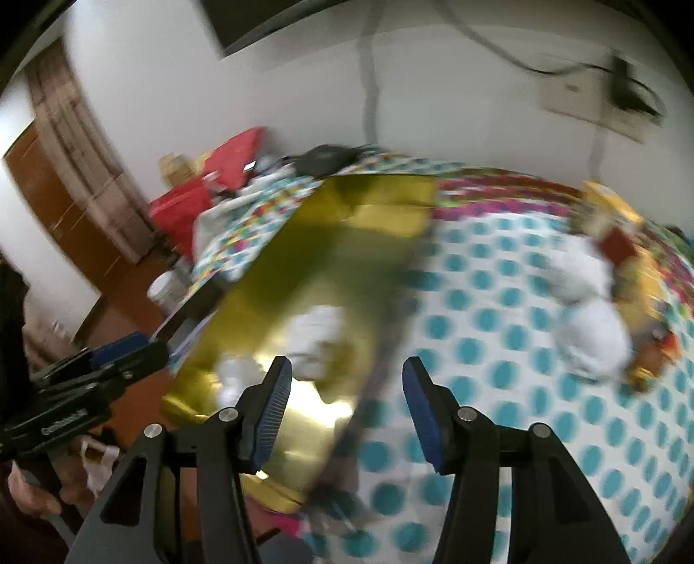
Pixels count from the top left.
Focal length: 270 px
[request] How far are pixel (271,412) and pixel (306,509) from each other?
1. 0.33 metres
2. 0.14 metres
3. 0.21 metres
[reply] 2.
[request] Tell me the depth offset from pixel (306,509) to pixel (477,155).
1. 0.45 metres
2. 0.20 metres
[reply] 2.
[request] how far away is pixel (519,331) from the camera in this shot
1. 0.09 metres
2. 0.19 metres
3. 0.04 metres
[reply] 2.
